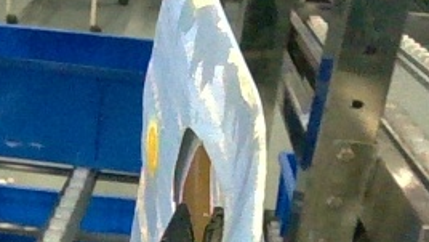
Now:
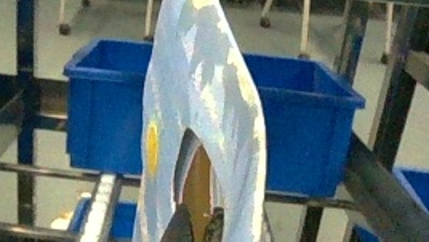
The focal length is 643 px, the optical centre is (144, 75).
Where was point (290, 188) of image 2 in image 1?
[128, 169]
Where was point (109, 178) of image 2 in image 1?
out of view
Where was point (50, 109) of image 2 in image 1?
out of view
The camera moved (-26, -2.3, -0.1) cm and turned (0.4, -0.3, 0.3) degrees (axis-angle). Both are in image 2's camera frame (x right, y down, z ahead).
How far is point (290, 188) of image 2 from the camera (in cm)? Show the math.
In image 1: (128, 169)
Lens distortion: small
With the camera's turn undone = (128, 169) rotated by (-0.4, 0.3, -0.3) degrees = (132, 174)
Parallax in x = 132 - 290 = -158 px
Pixels from centre = 132 - 144 = -12 px
Depth = (focal length · move right - pixels from centre · move ahead) / parallax = (643 · (-26) - (-12) · (-0.1)) / (-158) = (-16718 - 1.2) / (-158) = -16719.2 / (-158) = 105.8 cm
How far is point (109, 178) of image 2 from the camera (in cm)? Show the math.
In image 1: out of view, so can't triangulate
Depth ≈ 103.4 cm
